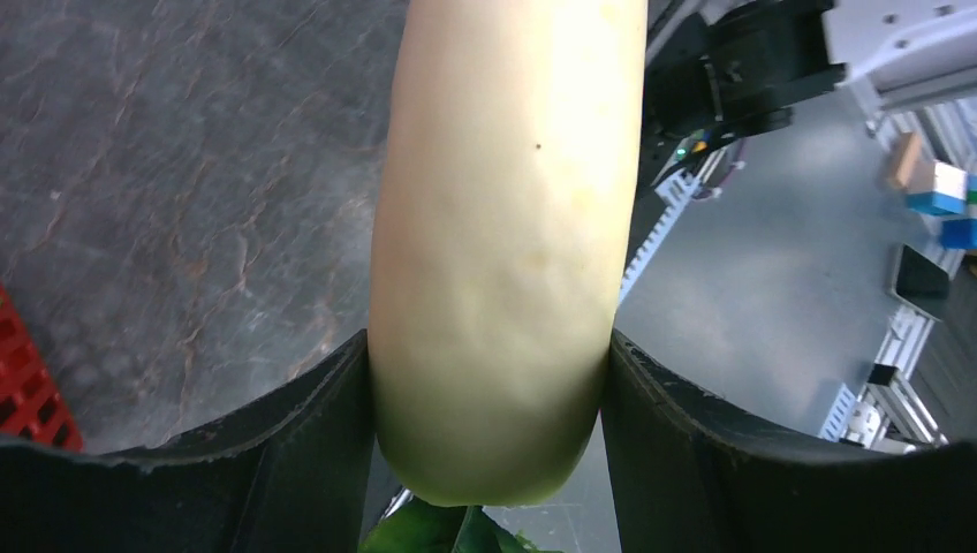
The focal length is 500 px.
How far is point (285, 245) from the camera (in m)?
0.323
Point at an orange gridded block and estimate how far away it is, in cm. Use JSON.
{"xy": [35, 417], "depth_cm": 22.1}
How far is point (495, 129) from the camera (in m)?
0.103
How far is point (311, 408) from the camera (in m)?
0.089
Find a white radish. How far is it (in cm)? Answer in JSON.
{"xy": [510, 172], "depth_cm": 10.4}
